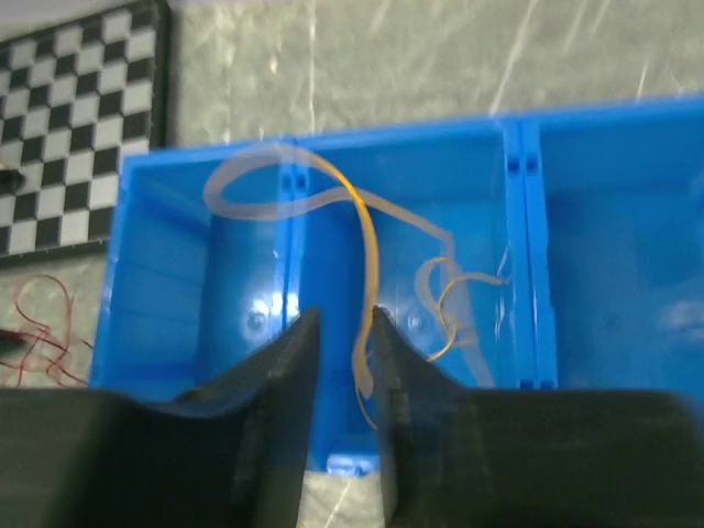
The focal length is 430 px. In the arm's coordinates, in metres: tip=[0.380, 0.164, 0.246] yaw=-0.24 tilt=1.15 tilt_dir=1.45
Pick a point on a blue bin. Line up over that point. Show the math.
Blue bin: at (204, 286)
Going straight down, the gripper lands at: (431, 351)
Offset right in the image ≈ -0.219 m
Offset up in the image ≈ 0.065 m
Image right, in the arm's axes = (cos(yaw), sin(yaw)) = (cos(-0.24), sin(-0.24)) = (0.971, -0.238)
Image up, in the arm's axes = (-sin(yaw), cos(yaw)) = (0.238, 0.971)
Move = offset right × image right + offset up × image up = -0.219 × (0.971, -0.238) + 0.065 × (0.238, 0.971) = (-0.197, 0.115) m
Goal = tip + move = (0.380, 0.164) + (-0.197, 0.115) = (0.183, 0.279) m
Distance to move = √((-0.197)² + 0.115²) = 0.228 m
Lined up before moving (within 0.02 m)? 0.228 ≥ 0.02, so no
